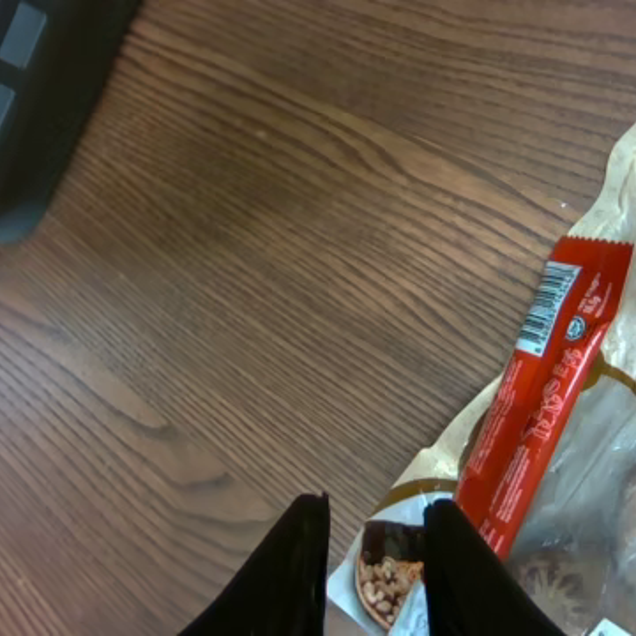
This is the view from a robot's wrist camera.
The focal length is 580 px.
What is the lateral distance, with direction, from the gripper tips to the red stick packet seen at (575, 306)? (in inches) right: 2.4 in
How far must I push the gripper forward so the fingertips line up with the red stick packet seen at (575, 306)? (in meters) around 0.094 m
